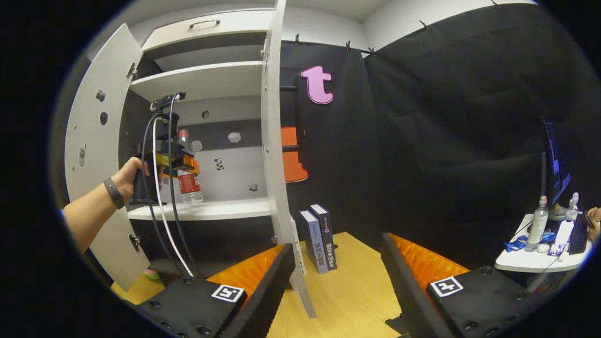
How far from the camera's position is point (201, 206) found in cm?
58.8

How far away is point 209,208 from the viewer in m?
0.555

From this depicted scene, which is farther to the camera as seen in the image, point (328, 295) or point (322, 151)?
point (322, 151)

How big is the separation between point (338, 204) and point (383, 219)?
1.189 ft

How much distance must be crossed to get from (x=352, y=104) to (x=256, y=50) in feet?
2.323

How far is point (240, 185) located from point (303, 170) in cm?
36.3

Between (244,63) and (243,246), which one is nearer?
(244,63)

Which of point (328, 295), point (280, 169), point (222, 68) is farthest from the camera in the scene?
point (328, 295)

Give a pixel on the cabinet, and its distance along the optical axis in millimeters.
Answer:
(205, 82), 526 millimeters

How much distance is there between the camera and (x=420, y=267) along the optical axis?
0.266ft

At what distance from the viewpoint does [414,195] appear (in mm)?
912

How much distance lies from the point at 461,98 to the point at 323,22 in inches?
64.64

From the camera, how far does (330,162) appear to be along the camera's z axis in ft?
3.420

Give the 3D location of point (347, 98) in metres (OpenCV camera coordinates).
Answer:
(0.276, -0.489, 1.065)

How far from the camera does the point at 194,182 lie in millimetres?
514

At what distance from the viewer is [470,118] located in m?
0.570

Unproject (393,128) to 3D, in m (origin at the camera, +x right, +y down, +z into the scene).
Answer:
(0.544, -0.275, 0.998)

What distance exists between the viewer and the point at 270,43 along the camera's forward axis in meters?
0.228
